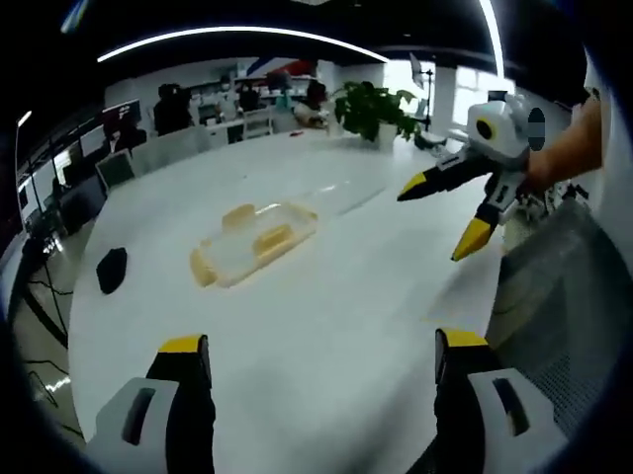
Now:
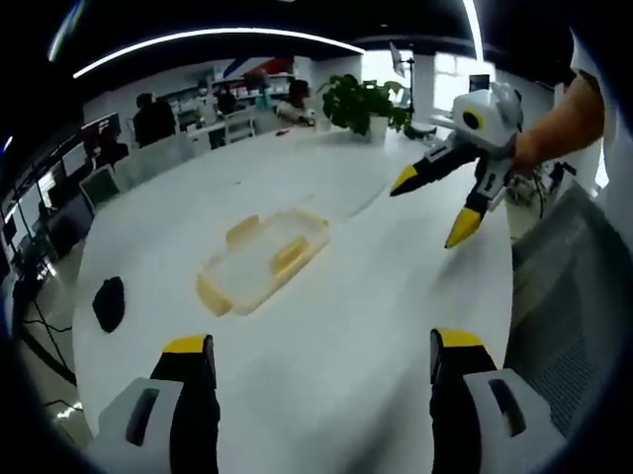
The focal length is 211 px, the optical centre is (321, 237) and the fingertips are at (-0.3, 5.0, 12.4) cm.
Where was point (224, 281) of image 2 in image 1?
[215, 258]
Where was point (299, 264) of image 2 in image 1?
[283, 248]
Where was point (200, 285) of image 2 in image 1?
[193, 259]
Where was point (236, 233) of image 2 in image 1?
[232, 218]
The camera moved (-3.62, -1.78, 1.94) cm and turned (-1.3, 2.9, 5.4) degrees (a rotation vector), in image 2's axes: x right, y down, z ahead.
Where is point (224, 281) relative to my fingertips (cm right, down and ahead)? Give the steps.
In image 1: (215, 258)
Lens distortion: too large to triangulate
Depth: about 23.8 cm
Right of the camera: about -12.1 cm
Down from the camera: about 5.4 cm
Offset = (right, down, depth) - fingertips = (-12.1, 5.4, 23.8) - (-0.3, 5.0, 12.4) = (-11.8, 0.4, 11.4) cm
Between the fingers? no
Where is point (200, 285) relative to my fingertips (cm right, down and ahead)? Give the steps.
In image 1: (193, 259)
Lens distortion: too large to triangulate
Depth: about 22.4 cm
Right of the camera: about -15.0 cm
Down from the camera: about 5.9 cm
Offset = (right, down, depth) - fingertips = (-15.0, 5.9, 22.4) - (-0.3, 5.0, 12.4) = (-14.7, 0.9, 10.0) cm
Between the fingers? no
